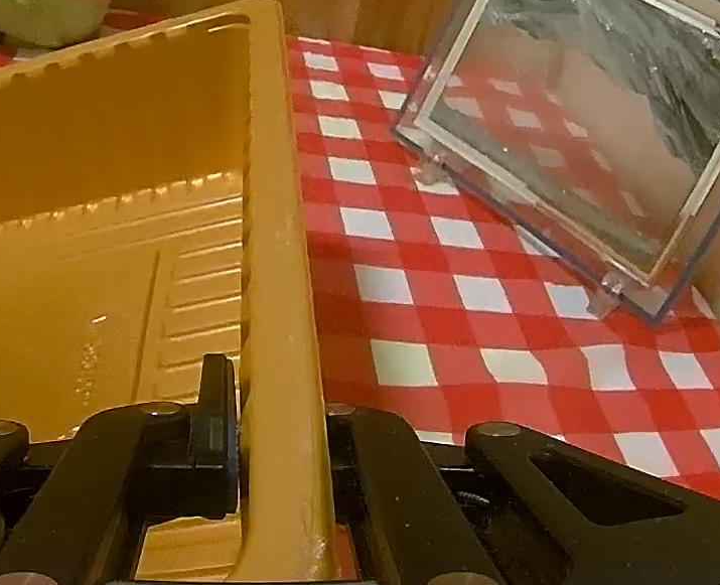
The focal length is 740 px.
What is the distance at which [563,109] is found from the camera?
413 mm

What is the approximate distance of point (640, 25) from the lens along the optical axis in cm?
37.8

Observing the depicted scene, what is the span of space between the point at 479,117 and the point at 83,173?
0.840 ft

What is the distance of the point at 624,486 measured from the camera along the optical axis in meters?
0.078

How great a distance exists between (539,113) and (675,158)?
8.8 centimetres

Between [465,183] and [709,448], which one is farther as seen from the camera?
[465,183]

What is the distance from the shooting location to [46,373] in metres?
0.214

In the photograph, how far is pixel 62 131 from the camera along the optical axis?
26.6 centimetres

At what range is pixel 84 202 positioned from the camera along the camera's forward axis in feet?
0.921

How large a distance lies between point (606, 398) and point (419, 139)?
0.687ft

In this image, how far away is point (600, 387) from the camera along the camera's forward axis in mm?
351

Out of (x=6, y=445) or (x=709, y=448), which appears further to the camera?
(x=709, y=448)

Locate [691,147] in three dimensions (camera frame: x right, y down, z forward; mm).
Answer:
(178, -70, 367)

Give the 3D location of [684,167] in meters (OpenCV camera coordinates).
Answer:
(0.174, -0.060, 0.370)

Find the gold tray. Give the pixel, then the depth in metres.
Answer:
(62, 143), 0.268 metres

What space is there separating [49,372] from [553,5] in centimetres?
34.5

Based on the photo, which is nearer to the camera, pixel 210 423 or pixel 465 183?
pixel 210 423

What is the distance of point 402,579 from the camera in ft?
0.205
